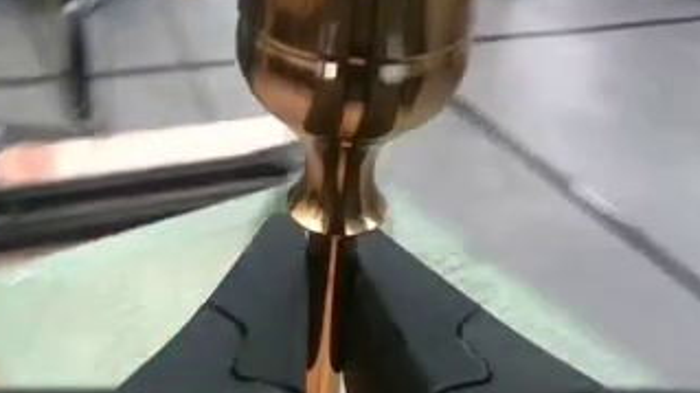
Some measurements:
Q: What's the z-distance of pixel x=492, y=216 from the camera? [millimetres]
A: ~2371 mm
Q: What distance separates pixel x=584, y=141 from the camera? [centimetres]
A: ~287.2 cm
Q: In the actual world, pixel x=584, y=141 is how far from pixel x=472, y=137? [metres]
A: ~0.432 m
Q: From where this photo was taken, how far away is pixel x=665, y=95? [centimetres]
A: ~333.8 cm
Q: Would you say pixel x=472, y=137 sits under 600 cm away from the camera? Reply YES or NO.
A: YES
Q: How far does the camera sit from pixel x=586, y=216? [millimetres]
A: ~2431 mm
